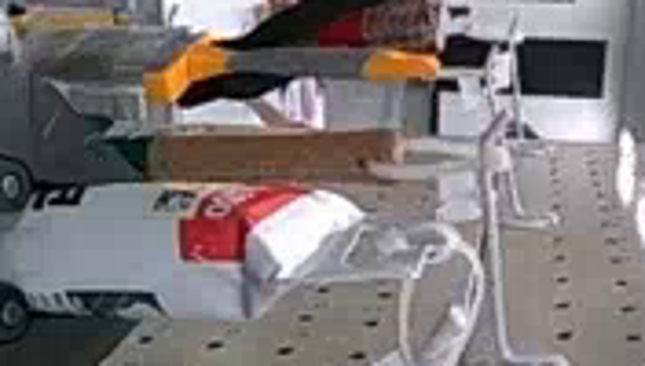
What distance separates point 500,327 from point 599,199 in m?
0.230

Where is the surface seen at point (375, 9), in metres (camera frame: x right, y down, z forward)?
(0.040, -0.124, 0.581)

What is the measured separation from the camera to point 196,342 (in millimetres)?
328

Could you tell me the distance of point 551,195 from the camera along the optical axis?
499mm

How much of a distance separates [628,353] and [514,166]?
27.9cm

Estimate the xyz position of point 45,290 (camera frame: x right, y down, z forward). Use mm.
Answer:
(-42, 17, 130)

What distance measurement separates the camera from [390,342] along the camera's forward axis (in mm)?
319

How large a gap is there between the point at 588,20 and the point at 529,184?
8.204m

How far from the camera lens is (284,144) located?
0.924 ft

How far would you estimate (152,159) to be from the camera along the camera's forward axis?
29.3 cm

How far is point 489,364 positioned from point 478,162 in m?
0.080

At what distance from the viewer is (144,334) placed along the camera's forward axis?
33.7cm

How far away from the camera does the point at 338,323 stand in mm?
338

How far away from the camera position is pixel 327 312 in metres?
0.349

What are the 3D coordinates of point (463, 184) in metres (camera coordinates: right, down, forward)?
(0.050, 0.001, 0.280)

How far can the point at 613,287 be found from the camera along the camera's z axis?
360 millimetres
